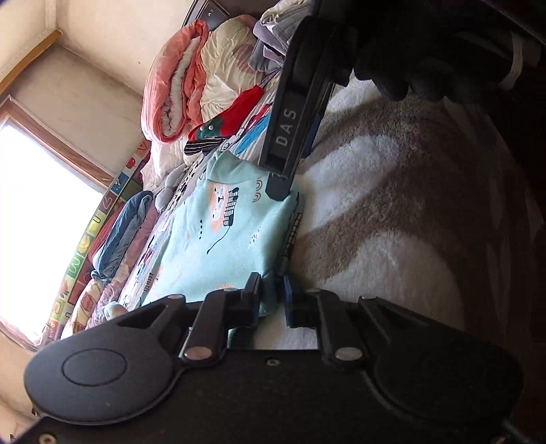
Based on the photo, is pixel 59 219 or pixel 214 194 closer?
pixel 214 194

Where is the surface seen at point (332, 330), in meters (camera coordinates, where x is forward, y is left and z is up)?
(0.072, -0.018, -0.034)

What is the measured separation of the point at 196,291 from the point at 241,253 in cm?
7.4

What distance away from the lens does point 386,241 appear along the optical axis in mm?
117

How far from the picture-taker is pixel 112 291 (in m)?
1.12

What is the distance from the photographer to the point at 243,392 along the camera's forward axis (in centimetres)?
4.8

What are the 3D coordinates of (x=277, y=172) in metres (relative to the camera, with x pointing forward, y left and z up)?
(0.135, -0.002, 0.026)

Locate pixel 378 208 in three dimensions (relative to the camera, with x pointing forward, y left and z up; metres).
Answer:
(0.132, -0.057, 0.006)

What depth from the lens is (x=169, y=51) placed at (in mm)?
902

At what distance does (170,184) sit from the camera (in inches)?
46.91

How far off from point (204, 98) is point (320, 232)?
3.093ft

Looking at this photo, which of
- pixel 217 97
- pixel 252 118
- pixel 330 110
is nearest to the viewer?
pixel 330 110

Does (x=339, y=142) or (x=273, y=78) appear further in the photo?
(x=273, y=78)

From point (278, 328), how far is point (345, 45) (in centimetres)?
15.0

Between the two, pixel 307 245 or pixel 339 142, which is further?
pixel 339 142

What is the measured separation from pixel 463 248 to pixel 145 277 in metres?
0.68

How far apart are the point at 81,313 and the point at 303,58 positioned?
1630 mm

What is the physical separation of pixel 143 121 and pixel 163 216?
0.52m

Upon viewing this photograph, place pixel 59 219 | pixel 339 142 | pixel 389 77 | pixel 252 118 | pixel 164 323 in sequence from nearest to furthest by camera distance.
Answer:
1. pixel 164 323
2. pixel 389 77
3. pixel 339 142
4. pixel 252 118
5. pixel 59 219

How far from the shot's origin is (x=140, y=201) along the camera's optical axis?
1.34m

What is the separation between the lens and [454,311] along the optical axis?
0.08 metres

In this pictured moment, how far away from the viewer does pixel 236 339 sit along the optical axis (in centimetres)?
15.4

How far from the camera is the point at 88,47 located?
1.33 m
